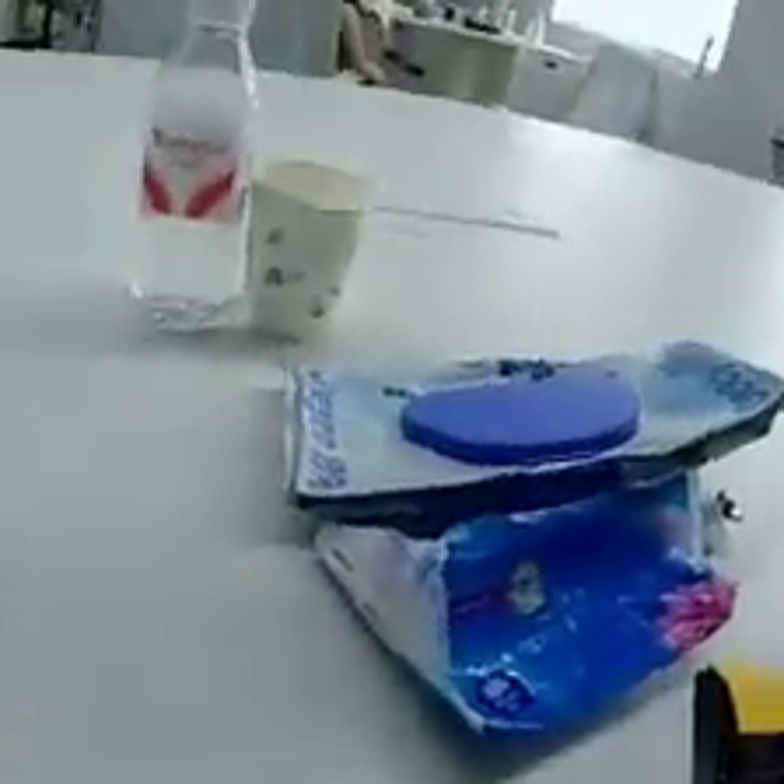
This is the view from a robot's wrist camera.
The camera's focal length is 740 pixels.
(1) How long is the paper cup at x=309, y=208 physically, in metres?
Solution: 0.096 metres
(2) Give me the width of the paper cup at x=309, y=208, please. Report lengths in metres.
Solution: 0.052 metres
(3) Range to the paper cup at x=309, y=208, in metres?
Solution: 0.350 metres
